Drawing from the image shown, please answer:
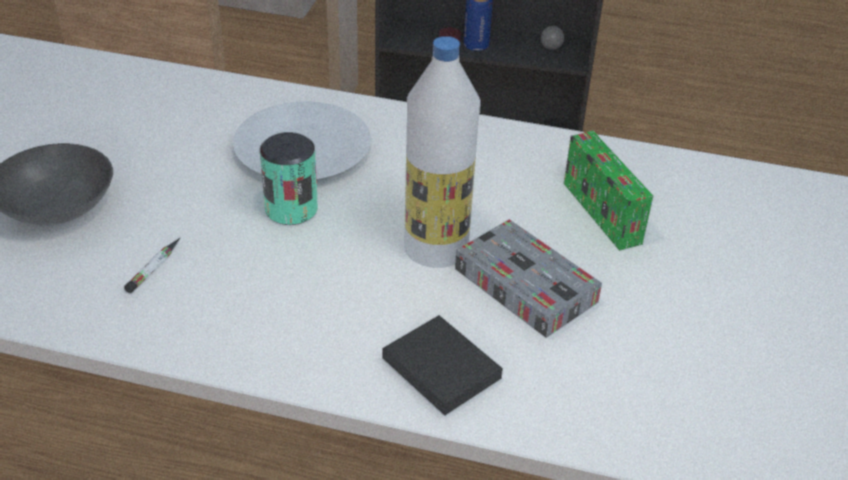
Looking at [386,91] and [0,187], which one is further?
[386,91]

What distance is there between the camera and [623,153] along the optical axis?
1.559 m

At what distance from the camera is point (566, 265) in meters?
1.304

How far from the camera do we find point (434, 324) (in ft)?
4.065

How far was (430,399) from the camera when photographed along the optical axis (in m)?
1.166

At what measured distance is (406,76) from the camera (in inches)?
107.30

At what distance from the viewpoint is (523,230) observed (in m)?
1.355

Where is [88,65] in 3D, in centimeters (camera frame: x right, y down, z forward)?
(-56.2, -29.2, 170.6)

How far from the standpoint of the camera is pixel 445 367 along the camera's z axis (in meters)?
1.186

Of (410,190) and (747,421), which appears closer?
(747,421)

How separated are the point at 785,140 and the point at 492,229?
168.7 centimetres

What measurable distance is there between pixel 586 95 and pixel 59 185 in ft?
4.614

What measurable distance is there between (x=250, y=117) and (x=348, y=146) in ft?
0.538

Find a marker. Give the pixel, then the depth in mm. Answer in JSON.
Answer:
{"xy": [150, 267], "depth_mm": 1314}

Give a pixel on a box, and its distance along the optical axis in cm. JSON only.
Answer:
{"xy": [607, 190], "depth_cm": 137.5}

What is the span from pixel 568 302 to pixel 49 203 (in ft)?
2.397

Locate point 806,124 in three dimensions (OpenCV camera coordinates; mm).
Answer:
(1062, -321, 2827)

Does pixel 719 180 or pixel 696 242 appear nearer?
pixel 696 242

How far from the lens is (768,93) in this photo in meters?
2.944
